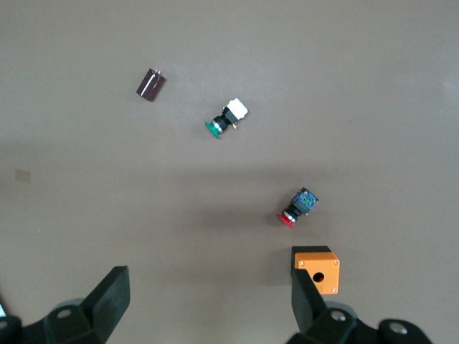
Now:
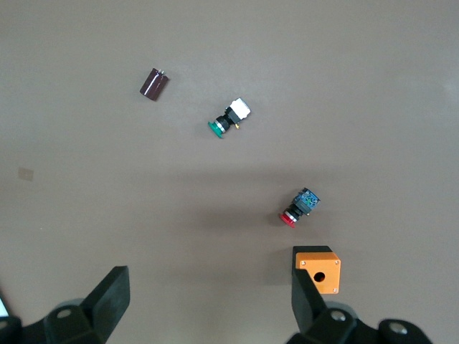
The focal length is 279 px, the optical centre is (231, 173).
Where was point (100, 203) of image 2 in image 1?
[98, 205]
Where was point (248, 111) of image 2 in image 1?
[245, 111]
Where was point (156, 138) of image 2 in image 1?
[153, 139]
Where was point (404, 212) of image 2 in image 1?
[403, 211]
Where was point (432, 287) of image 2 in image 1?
[431, 287]
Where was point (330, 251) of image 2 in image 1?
[329, 251]
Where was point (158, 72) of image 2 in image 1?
[154, 73]
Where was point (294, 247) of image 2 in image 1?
[293, 247]
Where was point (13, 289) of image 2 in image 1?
[11, 292]
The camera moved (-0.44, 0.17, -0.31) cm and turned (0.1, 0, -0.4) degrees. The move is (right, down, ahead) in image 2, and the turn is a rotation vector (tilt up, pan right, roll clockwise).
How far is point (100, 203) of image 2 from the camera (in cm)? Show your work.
Match in image 1: (98, 205)
Lens distortion: small
Corrected for the turn = (98, 205) rotated by (-0.1, 0, 0.4) degrees = (98, 205)
Shift in x = 98 − 100 = -2 px, too small to triangulate
Depth ≈ 56.2 cm
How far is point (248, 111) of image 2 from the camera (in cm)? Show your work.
Match in image 1: (245, 111)
Lens distortion: small
Corrected for the turn = (245, 111) rotated by (-0.1, 0, 0.4) degrees = (245, 112)
Shift in x = 245 − 248 = -3 px, too small to triangulate
Depth ≈ 50.8 cm
